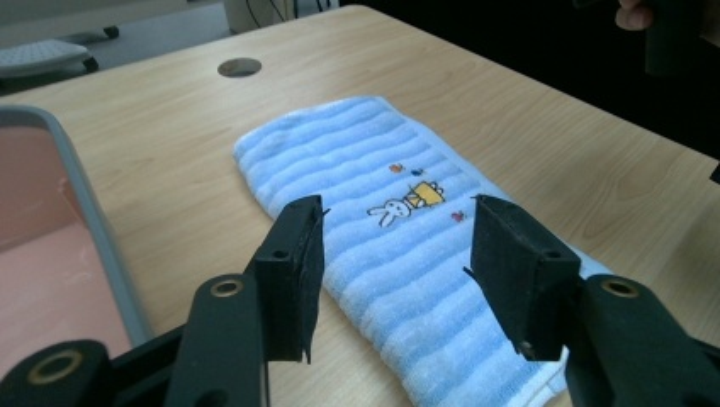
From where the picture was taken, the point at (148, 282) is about 0.23 meters away.
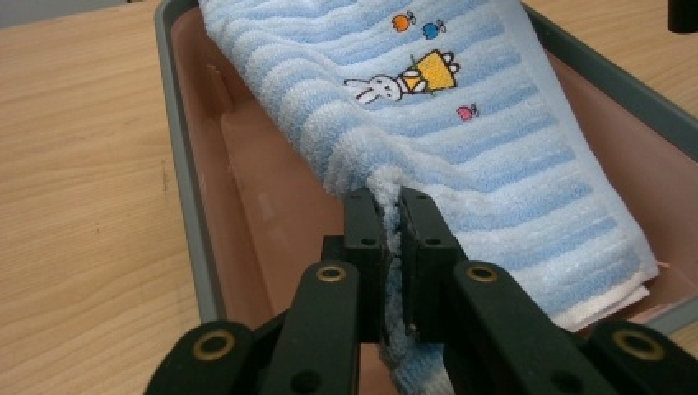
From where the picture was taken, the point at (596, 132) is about 0.17 meters away.
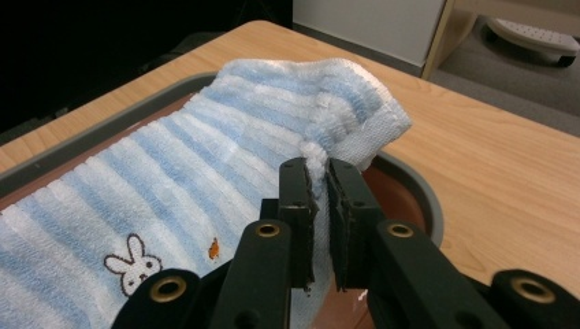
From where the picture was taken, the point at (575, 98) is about 1.19 meters away.
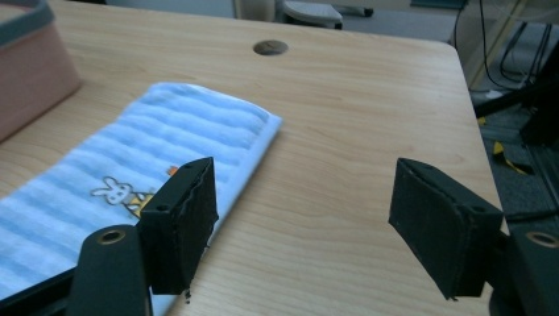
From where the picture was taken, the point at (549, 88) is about 0.93 meters away.
